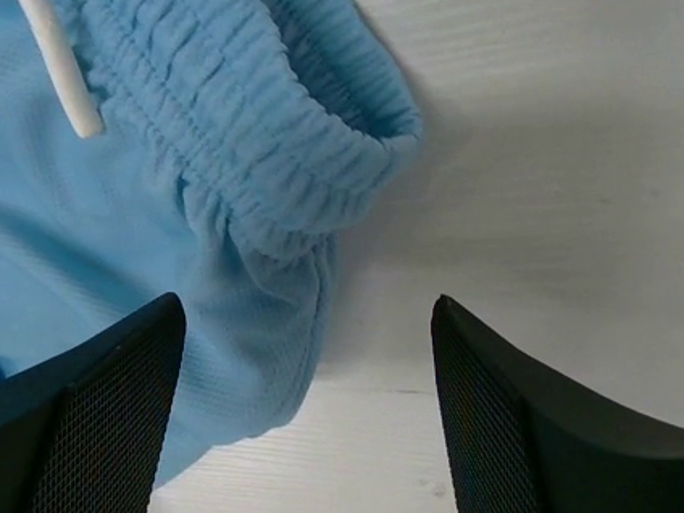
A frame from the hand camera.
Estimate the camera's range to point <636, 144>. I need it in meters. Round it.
0.16 meters

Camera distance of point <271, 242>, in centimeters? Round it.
16 centimeters

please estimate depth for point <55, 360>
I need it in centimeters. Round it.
10 centimeters

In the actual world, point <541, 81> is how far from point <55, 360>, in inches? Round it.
5 inches

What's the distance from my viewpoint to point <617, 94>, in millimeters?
150 millimeters

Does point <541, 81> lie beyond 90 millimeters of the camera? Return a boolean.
True

